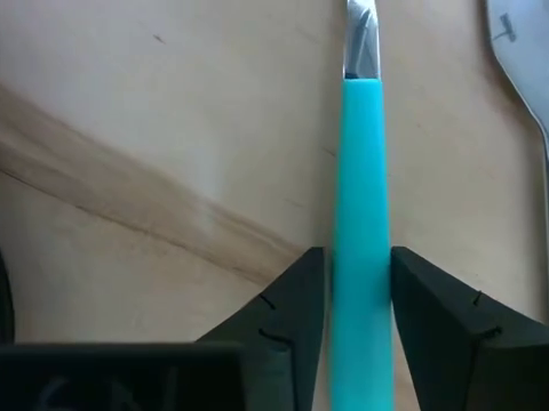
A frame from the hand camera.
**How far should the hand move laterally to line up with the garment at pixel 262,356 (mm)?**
I don't see any garment in this image.

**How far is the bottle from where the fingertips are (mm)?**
No bottle in view, so I can't say.

